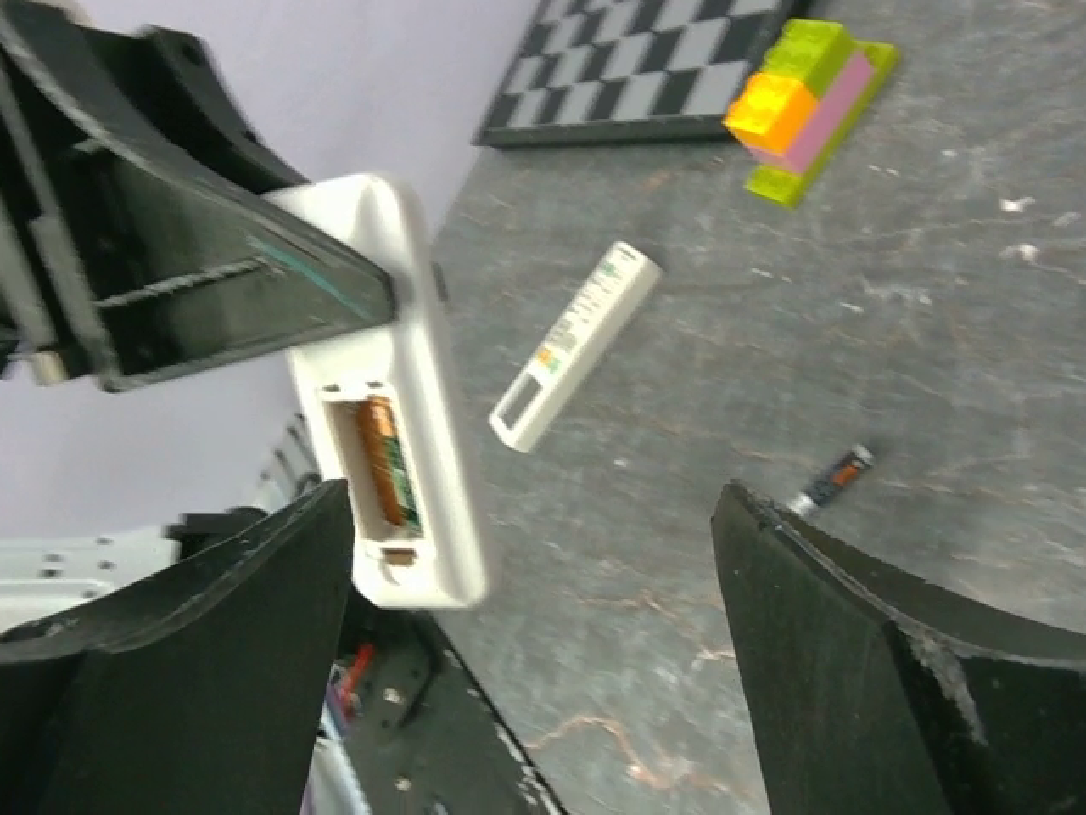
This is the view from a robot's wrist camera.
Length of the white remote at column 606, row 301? 5.9 inches.
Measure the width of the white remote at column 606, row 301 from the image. 1.5 inches.
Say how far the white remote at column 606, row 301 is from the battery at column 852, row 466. 7.5 inches.
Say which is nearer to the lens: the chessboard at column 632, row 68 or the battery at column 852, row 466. The battery.
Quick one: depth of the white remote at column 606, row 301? 17.9 inches.
